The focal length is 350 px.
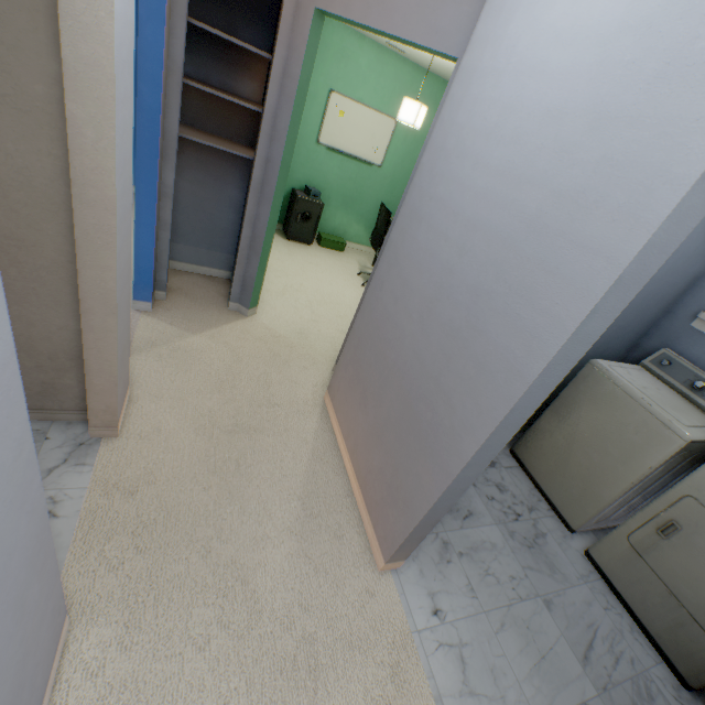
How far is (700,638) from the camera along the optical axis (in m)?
1.73

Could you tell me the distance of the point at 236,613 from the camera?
4.55 feet

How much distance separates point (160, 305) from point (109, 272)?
1.62 metres

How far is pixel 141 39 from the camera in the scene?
71.2 inches

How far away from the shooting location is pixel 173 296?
2959 millimetres

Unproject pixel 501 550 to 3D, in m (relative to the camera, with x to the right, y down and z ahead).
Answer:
(0.87, 1.15, 2.05)

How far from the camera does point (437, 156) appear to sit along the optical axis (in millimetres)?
1624

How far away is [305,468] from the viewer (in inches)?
80.3

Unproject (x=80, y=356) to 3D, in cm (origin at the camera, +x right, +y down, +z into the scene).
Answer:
(-122, 2, 159)

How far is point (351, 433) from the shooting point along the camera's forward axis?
83.5 inches

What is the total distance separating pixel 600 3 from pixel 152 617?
2.44m

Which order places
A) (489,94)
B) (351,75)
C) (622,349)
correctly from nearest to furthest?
(489,94) → (622,349) → (351,75)

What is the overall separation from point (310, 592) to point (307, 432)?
0.91m

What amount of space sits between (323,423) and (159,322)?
146 centimetres

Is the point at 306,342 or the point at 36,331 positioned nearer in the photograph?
the point at 36,331

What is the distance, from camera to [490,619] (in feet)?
5.61

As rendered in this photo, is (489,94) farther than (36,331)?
No

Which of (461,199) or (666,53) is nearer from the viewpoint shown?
(666,53)

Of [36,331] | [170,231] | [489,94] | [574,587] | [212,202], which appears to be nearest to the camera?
[489,94]

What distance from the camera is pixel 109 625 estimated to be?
1.24 m

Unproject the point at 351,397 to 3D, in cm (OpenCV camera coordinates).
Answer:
(0, 27, 217)

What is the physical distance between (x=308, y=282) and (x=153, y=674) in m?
3.52

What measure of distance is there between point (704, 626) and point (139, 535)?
2.69 meters
